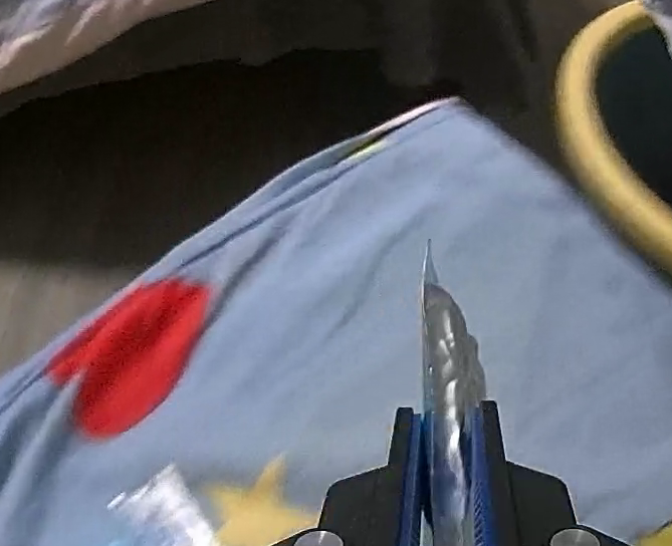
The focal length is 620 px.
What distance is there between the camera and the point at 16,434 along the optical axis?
269mm

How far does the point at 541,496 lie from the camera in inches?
3.37

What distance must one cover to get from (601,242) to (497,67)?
0.32 metres

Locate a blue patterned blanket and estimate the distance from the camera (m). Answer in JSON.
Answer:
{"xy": [270, 336], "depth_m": 0.285}

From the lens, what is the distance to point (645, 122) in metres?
0.39

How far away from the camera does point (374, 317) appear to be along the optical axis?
0.28m

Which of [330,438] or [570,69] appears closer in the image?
[330,438]

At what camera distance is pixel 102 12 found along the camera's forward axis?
0.44 metres

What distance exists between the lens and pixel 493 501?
84 millimetres

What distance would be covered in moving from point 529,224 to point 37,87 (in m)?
0.54

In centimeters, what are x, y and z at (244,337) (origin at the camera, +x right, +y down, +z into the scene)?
(-4.3, 3.0, 28.6)

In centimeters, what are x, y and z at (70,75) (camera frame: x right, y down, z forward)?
(-28.1, -19.9, 57.7)

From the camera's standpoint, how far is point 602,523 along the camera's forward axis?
0.684 feet

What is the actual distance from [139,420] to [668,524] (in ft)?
0.76

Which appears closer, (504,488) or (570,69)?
(504,488)

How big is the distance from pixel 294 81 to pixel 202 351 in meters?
0.54

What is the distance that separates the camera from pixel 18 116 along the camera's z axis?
83.4 centimetres

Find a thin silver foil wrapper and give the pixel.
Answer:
(446, 346)
